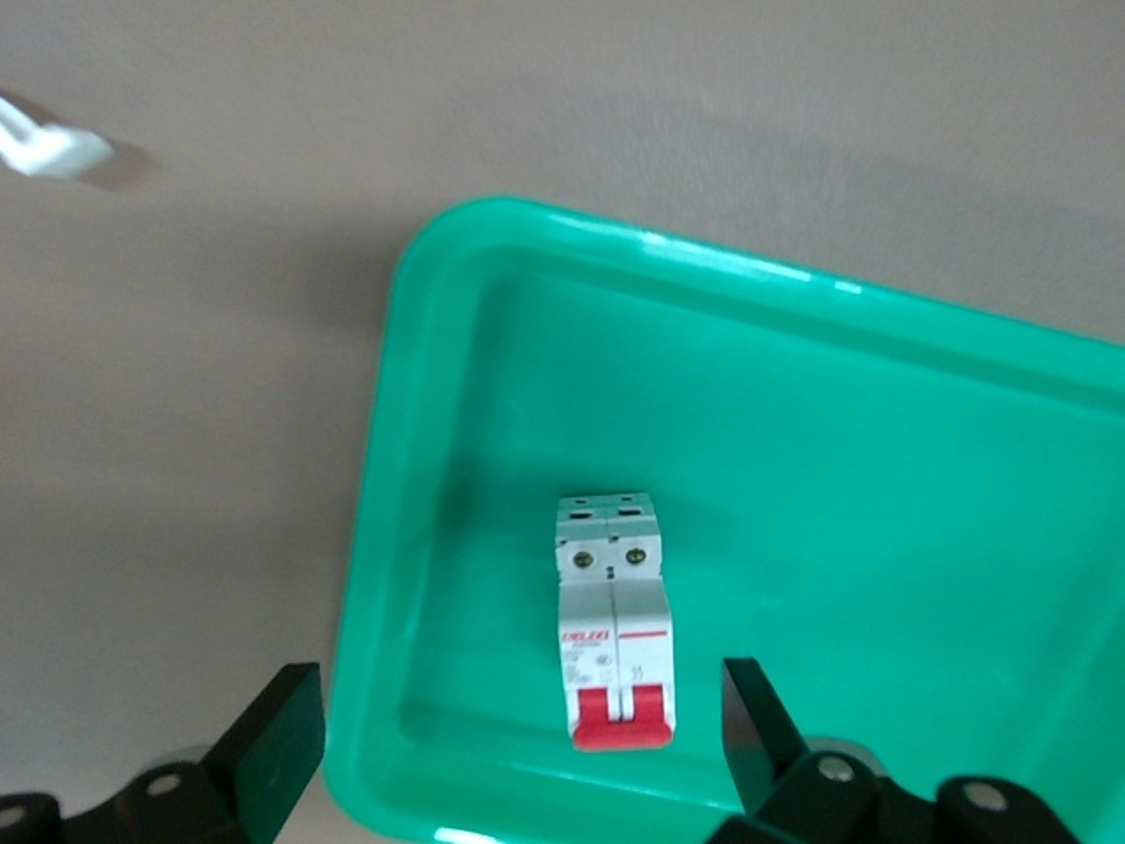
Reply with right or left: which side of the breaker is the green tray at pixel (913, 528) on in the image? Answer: right
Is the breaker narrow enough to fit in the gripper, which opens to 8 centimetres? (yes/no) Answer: yes
